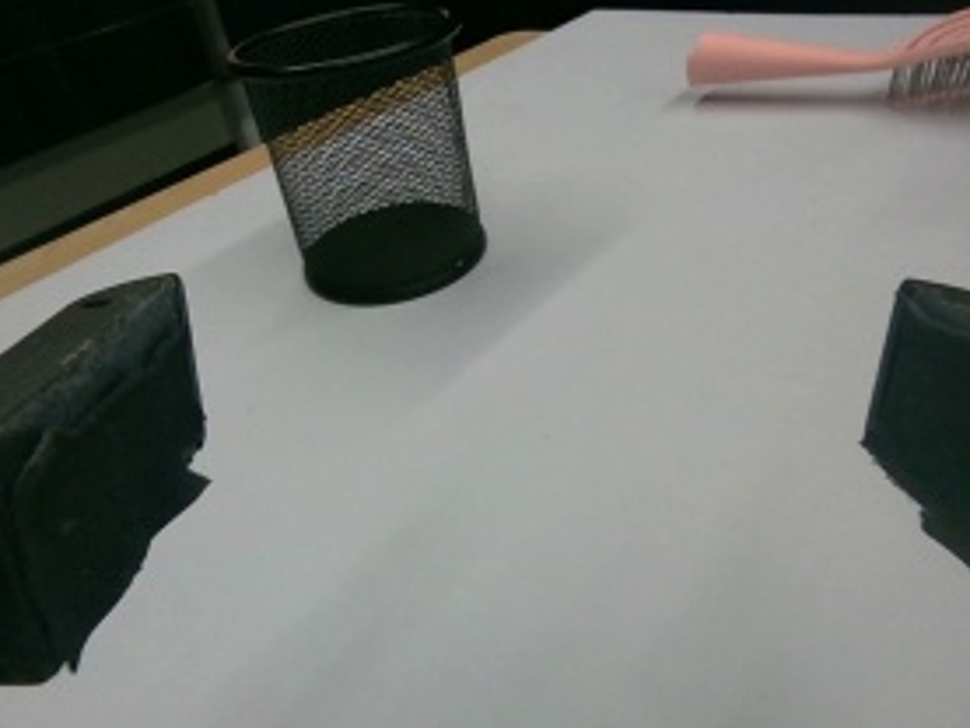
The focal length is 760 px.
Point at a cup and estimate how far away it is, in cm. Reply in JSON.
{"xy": [376, 159], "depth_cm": 28.3}
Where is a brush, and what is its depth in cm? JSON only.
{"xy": [964, 54], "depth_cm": 38.9}
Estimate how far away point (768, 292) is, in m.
0.281
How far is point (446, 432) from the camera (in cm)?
24.4
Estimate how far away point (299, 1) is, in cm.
222.9
